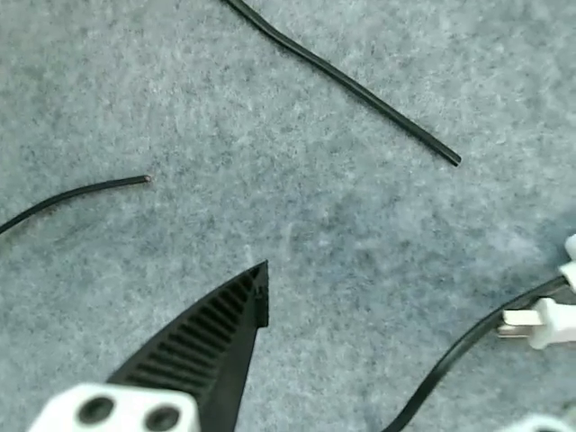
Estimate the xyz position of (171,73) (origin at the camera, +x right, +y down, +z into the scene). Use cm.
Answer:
(-5.5, -6.8, 19.5)

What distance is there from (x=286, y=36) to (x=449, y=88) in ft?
0.244

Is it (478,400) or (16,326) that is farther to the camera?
(16,326)

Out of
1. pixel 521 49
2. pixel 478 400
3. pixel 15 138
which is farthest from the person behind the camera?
pixel 15 138

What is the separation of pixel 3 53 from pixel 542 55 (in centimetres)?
25.6

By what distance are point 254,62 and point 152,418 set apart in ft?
0.514

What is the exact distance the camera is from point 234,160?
0.195 meters

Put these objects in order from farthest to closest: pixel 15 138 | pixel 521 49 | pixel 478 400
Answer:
pixel 15 138
pixel 478 400
pixel 521 49

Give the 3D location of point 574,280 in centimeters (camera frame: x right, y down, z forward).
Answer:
(11.5, 2.6, 16.3)

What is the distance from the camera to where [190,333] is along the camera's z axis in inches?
3.84

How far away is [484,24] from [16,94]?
0.227m

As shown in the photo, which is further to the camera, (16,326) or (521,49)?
(16,326)

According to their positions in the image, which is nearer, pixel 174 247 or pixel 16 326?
pixel 174 247

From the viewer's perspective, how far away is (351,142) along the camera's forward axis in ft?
0.599

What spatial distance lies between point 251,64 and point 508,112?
0.113m

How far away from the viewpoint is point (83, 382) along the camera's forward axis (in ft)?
0.754

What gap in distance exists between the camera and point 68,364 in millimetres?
230

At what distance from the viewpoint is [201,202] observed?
0.201 m

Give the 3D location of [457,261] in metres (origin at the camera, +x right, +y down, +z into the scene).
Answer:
(0.076, 0.020, 0.182)

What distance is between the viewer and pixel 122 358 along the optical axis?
223mm

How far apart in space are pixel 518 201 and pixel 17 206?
0.250 meters

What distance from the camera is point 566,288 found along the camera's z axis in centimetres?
17.6

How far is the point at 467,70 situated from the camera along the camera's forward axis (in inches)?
6.67
